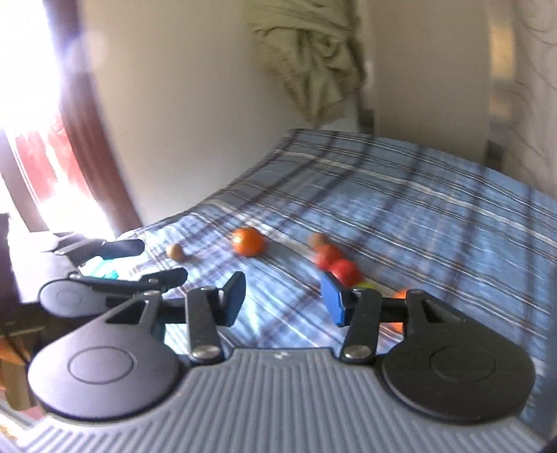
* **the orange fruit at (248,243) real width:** 3.9 centimetres
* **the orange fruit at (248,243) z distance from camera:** 30.1 centimetres
